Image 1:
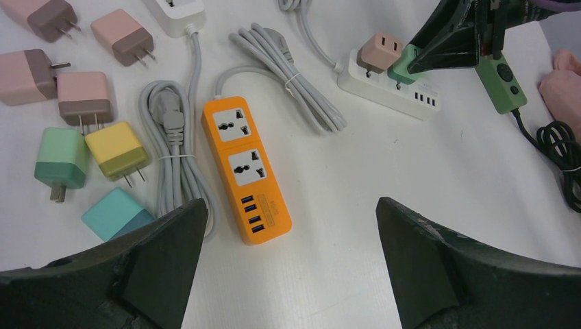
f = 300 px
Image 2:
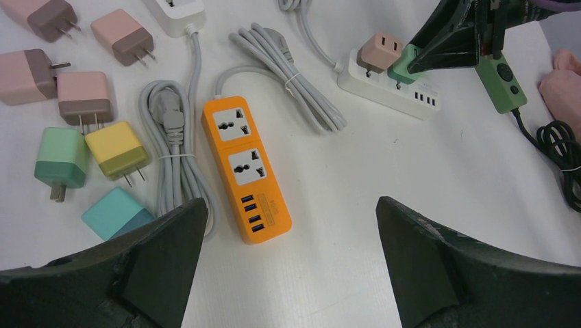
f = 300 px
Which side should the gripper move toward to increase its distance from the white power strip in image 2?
left
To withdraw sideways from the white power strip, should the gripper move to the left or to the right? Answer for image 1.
left
